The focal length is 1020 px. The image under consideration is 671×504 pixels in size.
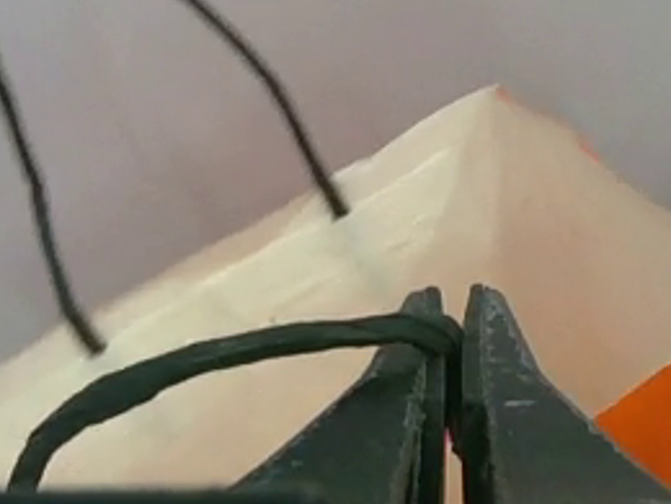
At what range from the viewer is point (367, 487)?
3.23 inches

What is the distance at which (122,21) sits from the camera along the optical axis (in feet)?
1.170

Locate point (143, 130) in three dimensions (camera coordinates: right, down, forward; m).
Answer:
(-0.072, -0.046, 0.394)

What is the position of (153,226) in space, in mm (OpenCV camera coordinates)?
(-74, -11, 433)

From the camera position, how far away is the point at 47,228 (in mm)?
417

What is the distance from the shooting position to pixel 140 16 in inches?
14.03

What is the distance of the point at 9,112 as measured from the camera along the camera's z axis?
0.370 m

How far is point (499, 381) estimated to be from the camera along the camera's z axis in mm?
108

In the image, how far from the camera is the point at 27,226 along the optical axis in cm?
41.4

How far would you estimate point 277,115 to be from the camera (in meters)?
0.406

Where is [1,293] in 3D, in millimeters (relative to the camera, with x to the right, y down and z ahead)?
(-136, 16, 439)

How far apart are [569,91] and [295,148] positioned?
123 mm

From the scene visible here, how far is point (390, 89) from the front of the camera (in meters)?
0.410
